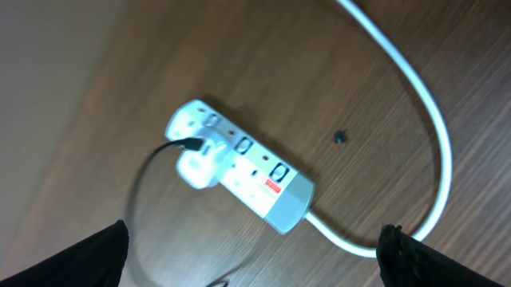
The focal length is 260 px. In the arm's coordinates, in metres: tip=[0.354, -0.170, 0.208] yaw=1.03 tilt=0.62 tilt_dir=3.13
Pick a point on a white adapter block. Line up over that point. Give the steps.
White adapter block: at (233, 162)
Going straight down, the gripper lands at: (318, 190)
Offset right in the picture ≈ -0.095 m
Offset up in the picture ≈ 0.033 m
Picture right, in the arm's axes = (cos(yaw), sin(yaw)) = (cos(1.03), sin(1.03)) = (0.515, 0.857)
Picture up, in the arm's axes = (-sin(yaw), cos(yaw)) = (-0.857, 0.515)
Move = offset right × picture right + offset up × picture up = -0.095 × (0.515, 0.857) + 0.033 × (-0.857, 0.515) = (-0.077, -0.064) m
Target = tip + move = (0.354, -0.170) + (-0.077, -0.064) = (0.277, -0.234) m
Length of the move = √((-0.077)² + (-0.064)²) = 0.100 m
Lined up to begin with (within 0.02 m)? 0.100 ≥ 0.02, so no
